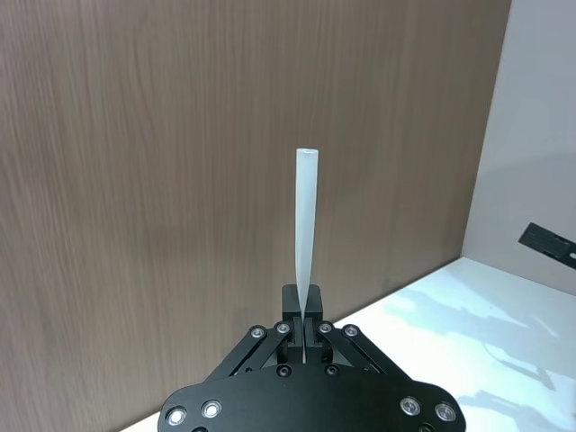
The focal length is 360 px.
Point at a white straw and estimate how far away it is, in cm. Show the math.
Location: (306, 226)
Opposite edges: (302, 312), (307, 149)
Size in pixels = sqrt((307 - 302)^2 + (312 - 149)^2) = 163 px
Actual size: about 7.3 cm
Distance = focal length * actual size / size in pixels = 360 * 7.3 / 163 = 16.1 cm
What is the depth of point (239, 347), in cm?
14.8
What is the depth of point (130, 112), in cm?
28.3
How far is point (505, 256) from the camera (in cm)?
72.7
